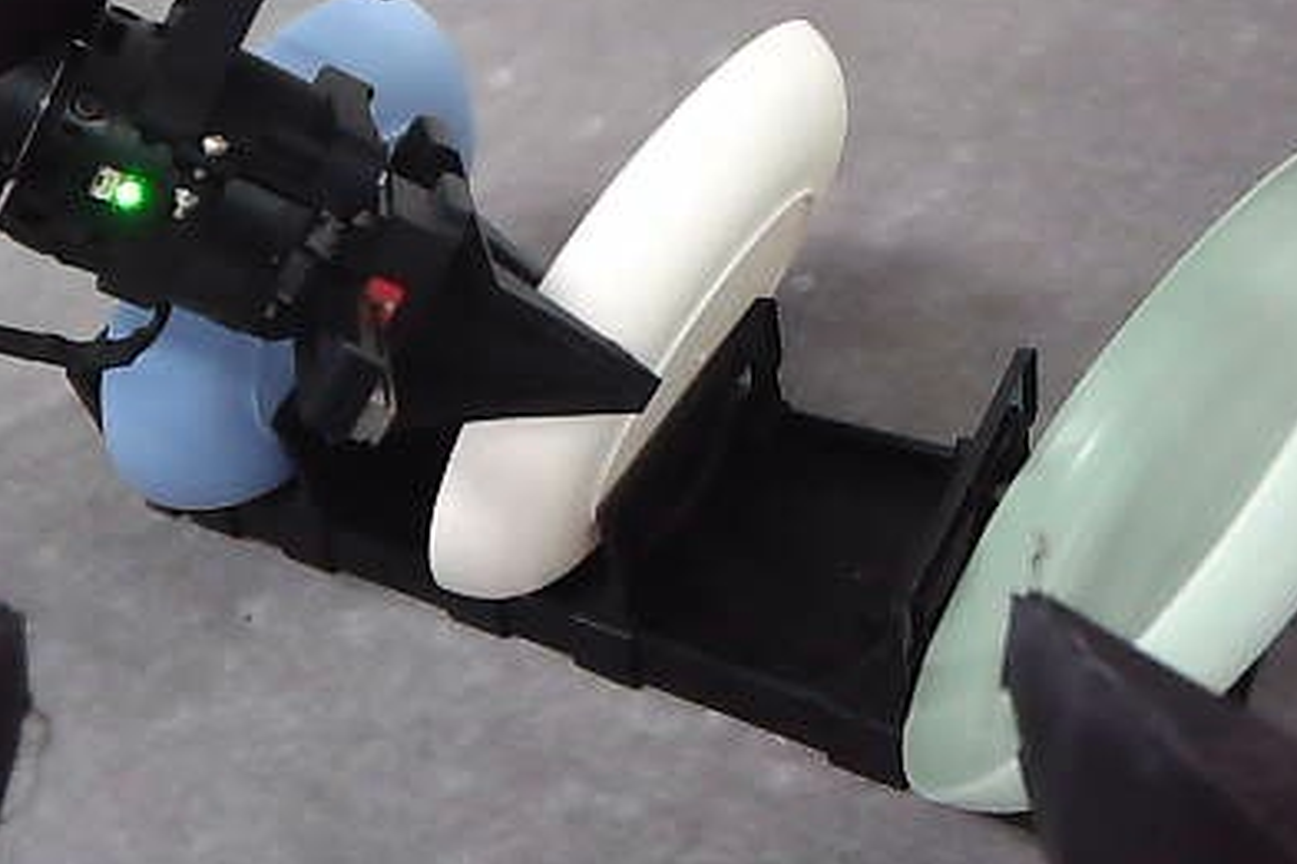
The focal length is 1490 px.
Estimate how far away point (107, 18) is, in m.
0.348
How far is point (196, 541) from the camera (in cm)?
58.6
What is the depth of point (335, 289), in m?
0.372
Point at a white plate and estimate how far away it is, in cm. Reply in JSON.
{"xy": [693, 236], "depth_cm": 39.7}
